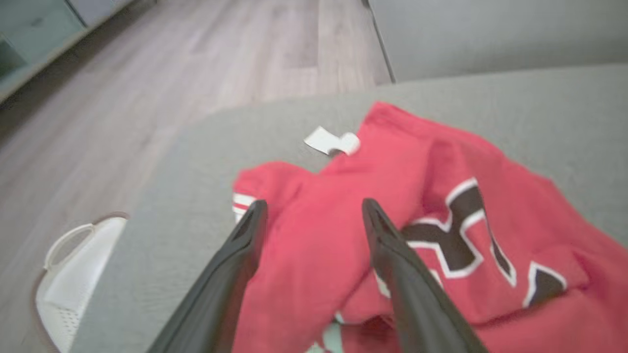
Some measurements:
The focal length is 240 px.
Query: please estimate depth for the pale wood-plank floor located at (147, 73)
Report lengths in centimeters. Number only.
Result: 123.2
Query: The spot at pixel (435, 59) — depth (centimeters)? Number only.
Result: 47.7
Query: camera to the spot at pixel (218, 158) distance pls
Report lengths in centimeters. Number only.
Result: 26.3
Query: Verify: the spot at pixel (460, 227) has smaller depth from the camera than the spot at pixel (388, 125).
Result: Yes
